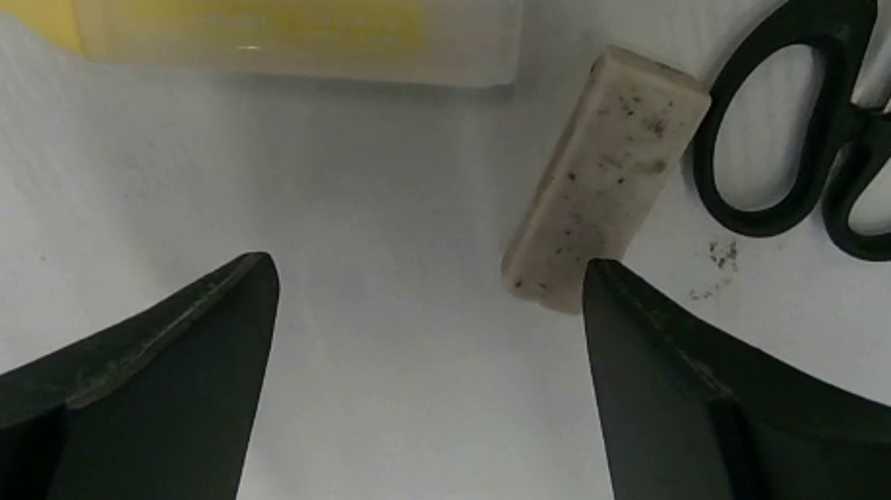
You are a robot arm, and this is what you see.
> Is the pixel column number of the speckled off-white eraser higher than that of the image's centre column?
Yes.
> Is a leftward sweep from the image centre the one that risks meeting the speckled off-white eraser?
No.
